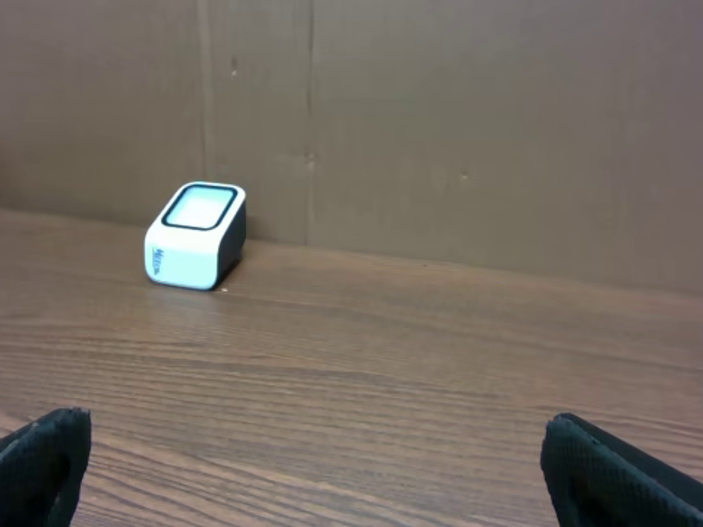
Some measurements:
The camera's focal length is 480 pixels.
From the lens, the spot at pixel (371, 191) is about 0.610 metres away.
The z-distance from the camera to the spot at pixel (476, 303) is 0.536 metres.
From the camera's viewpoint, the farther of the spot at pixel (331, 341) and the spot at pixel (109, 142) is the spot at pixel (109, 142).
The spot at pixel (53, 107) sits 0.649 metres from the camera.
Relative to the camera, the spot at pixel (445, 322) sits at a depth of 0.496 metres.
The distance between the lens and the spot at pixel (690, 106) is 0.512 metres.
